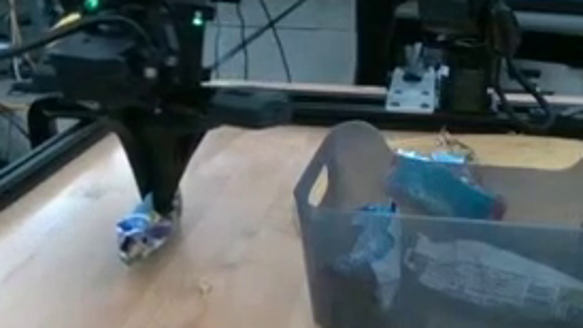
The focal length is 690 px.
- distant one of the spot at 296,148, the spot at 196,241: The spot at 296,148.
- depth at the spot at 188,86: 45cm.
- the spot at 581,5 observed depth: 100cm.
- true distance the spot at 581,5 to the spot at 462,197: 68cm.
